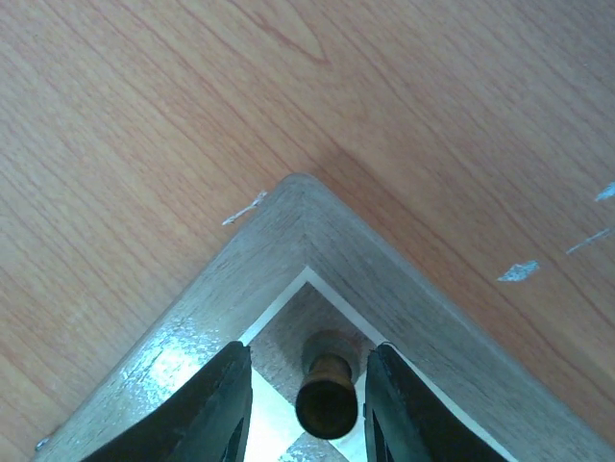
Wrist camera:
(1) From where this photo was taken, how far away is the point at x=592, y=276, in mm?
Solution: Roughly 125 mm
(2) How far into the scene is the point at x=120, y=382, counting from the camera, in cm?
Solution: Roughly 12 cm
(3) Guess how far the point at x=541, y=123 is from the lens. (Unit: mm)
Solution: Roughly 125 mm
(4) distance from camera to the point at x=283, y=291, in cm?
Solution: Roughly 11 cm
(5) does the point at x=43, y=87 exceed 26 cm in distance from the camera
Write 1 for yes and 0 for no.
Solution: 0
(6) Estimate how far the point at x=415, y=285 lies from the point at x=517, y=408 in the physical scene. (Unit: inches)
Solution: Roughly 2 in
